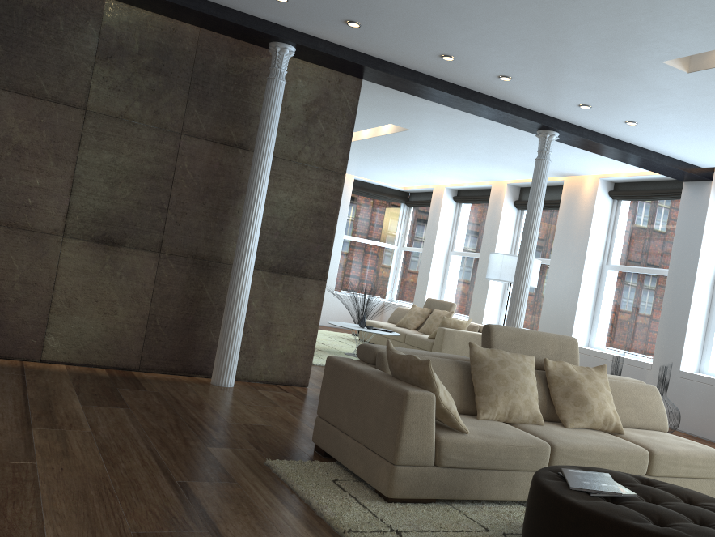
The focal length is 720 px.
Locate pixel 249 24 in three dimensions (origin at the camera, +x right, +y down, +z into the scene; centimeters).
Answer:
(-86, -194, 574)

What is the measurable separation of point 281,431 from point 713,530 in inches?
107

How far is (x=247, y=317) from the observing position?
6.34m

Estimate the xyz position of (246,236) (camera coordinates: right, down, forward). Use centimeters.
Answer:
(-93, -26, 598)

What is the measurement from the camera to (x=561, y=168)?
965cm

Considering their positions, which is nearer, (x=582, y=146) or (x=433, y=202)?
(x=582, y=146)

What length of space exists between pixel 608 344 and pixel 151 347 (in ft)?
20.6

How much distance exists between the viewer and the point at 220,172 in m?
6.15

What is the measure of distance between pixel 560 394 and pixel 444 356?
0.80m

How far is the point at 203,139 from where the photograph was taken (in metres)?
6.07

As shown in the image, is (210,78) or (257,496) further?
(210,78)

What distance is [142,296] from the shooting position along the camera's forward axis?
19.5ft

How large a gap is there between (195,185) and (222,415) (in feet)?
6.93

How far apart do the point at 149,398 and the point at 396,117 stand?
185 inches

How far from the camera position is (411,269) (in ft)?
47.8

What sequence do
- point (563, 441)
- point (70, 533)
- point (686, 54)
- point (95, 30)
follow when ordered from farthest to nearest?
point (95, 30)
point (686, 54)
point (563, 441)
point (70, 533)

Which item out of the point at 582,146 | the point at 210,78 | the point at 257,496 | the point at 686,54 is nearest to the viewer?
the point at 257,496

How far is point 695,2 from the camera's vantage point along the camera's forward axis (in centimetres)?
412

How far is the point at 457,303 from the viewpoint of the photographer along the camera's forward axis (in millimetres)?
12945

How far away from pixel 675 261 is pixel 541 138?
2.55 meters

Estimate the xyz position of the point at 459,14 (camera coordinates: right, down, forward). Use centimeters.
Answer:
(71, -175, 494)

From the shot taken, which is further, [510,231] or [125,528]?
[510,231]

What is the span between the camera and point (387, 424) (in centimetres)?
364
